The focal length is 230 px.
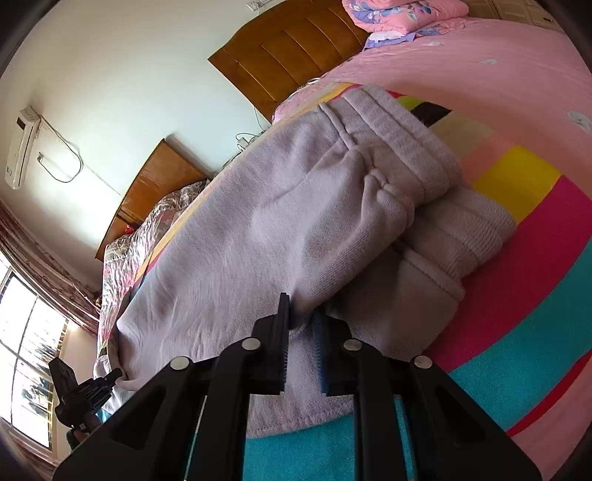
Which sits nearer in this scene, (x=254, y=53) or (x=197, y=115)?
(x=254, y=53)

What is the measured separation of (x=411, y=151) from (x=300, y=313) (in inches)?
4.40

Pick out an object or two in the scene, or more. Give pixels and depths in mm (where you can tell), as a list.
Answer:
- pants (259,222)
- blanket (518,296)
- ribbed waistband (414,148): 115 mm
- wooden headboard (296,44)

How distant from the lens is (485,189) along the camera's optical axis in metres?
0.10

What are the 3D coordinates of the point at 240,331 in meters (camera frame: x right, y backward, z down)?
(-0.043, -0.159, 0.065)

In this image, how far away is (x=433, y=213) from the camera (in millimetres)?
112

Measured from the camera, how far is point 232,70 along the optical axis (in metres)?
1.04

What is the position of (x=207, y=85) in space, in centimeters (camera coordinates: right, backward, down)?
(-60.2, -115.5, -106.0)

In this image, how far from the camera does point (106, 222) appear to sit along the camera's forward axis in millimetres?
1562

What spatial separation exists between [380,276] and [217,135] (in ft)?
5.37

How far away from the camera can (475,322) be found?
7.9 centimetres

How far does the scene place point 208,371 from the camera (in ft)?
0.22

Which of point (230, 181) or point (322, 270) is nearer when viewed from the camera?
point (322, 270)

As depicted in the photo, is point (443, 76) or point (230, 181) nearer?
point (230, 181)

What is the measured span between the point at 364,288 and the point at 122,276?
1967 mm

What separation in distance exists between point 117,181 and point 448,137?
2.08 metres

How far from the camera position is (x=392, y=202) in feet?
0.34

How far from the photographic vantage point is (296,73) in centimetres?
107.9
